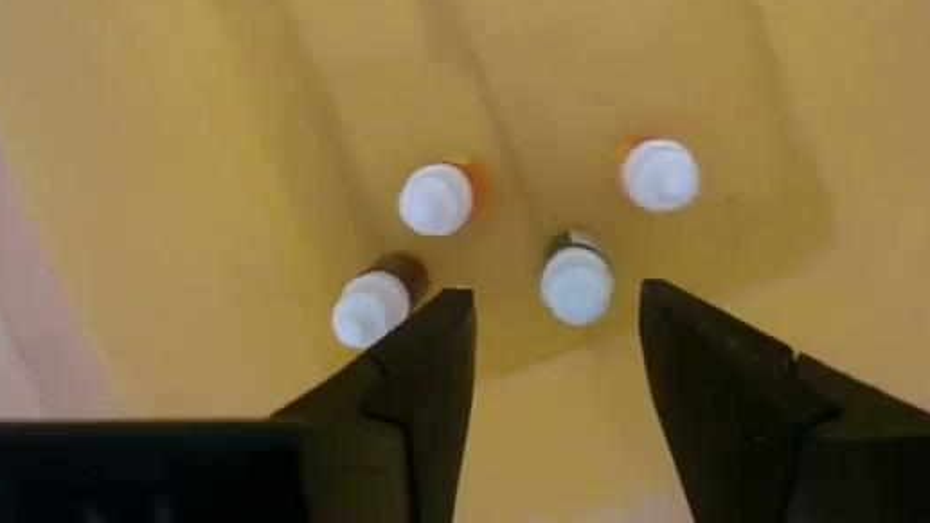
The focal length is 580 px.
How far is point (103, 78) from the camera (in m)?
0.183
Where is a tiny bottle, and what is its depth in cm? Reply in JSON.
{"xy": [657, 166], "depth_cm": 13.1}
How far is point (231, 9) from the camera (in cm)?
17.7
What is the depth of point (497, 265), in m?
0.179
